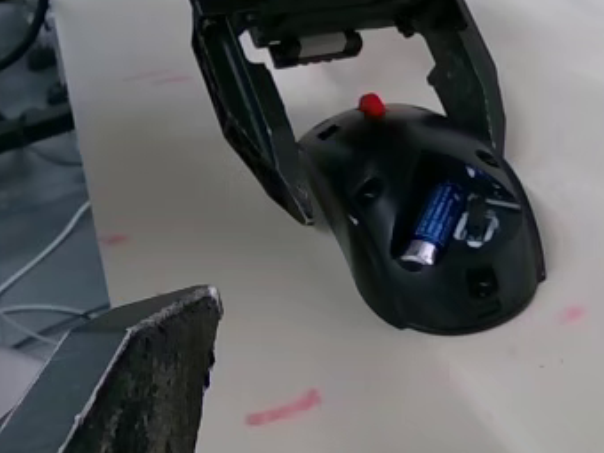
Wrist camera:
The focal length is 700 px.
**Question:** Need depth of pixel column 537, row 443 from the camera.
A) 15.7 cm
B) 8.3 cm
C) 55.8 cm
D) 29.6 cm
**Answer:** A) 15.7 cm

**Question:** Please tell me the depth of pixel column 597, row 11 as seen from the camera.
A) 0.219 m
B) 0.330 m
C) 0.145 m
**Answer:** B) 0.330 m

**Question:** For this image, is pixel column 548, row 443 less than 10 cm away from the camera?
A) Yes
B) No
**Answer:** B) No

